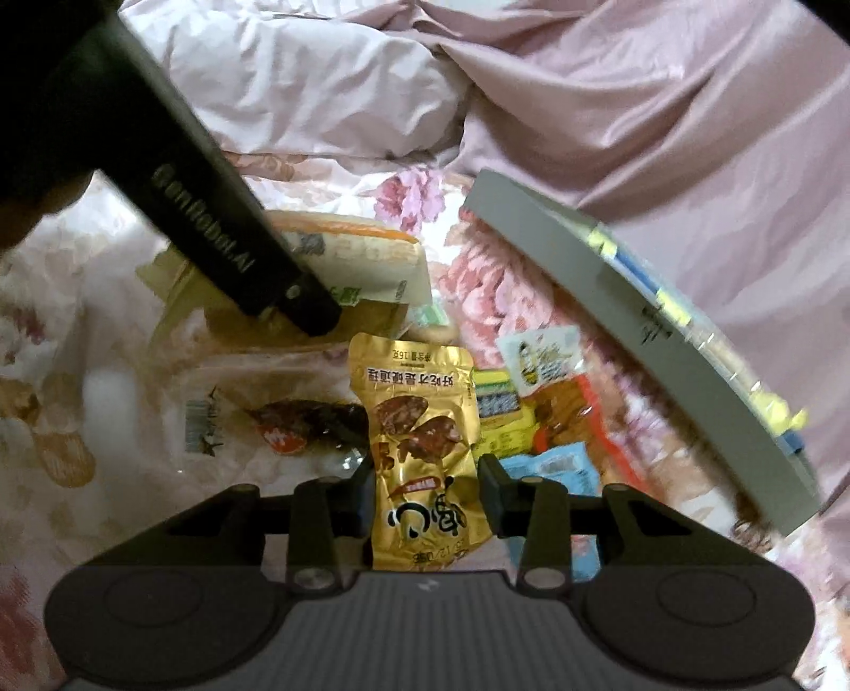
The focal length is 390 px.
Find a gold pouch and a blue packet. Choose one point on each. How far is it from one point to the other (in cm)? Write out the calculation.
Gold pouch: pixel (414, 389), depth ≈ 14.6 cm
Blue packet: pixel (568, 464), depth ≈ 20.4 cm
Difference across the image ≈ 9.3 cm
Depth difference = 20.4 - 14.6 = 5.8 cm
Total distance = √(difference across the image² + depth difference²) = √(9.3² + 5.8²) = 11.0 cm
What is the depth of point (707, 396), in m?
0.19
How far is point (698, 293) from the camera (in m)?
0.45
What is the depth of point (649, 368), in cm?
21.4
